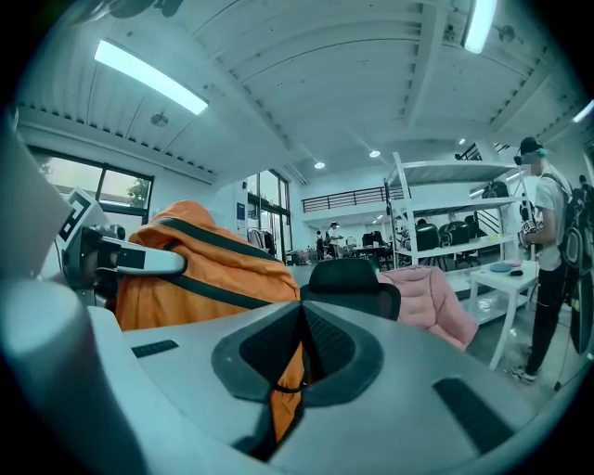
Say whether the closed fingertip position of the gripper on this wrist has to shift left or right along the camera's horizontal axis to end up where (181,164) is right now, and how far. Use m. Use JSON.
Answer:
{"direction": "left", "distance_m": 2.269}

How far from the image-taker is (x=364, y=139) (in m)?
1.797

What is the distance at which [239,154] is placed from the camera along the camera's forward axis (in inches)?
88.15

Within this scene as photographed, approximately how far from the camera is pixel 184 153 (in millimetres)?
1881

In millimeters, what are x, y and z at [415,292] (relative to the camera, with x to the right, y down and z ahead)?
(991, 515, 963)

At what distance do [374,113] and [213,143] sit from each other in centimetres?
248.4

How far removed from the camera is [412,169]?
1126 mm

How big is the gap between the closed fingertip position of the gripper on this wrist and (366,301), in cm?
66.2

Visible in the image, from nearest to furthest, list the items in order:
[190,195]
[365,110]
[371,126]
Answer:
1. [365,110]
2. [371,126]
3. [190,195]

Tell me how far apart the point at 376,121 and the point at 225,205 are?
3.515 meters

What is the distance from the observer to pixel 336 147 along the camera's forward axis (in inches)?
77.23

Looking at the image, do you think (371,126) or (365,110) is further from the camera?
(371,126)

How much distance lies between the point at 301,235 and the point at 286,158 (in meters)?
4.497

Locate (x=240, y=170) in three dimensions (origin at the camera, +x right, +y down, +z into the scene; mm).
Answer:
(-1192, -1262, 2558)

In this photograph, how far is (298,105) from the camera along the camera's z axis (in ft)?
4.601

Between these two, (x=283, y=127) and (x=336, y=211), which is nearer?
(x=283, y=127)

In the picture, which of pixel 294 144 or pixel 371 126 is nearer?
pixel 371 126

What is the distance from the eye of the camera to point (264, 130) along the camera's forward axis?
1606 millimetres

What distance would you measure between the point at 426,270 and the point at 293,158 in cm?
241.6

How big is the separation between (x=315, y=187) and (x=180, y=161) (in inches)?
220.27

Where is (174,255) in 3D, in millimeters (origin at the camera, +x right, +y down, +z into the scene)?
(-139, 25, 123)

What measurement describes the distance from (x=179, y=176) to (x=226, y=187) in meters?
1.212

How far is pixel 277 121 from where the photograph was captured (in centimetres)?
166.2

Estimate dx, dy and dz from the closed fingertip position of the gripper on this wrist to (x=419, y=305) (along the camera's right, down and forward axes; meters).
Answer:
(1.027, 0.572, 0.811)

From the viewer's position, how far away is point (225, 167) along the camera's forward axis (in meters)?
2.585

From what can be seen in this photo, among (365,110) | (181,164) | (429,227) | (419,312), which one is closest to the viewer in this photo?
(419,312)

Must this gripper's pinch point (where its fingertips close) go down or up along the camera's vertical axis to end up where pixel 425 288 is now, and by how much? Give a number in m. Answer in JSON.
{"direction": "down", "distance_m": 0.432}
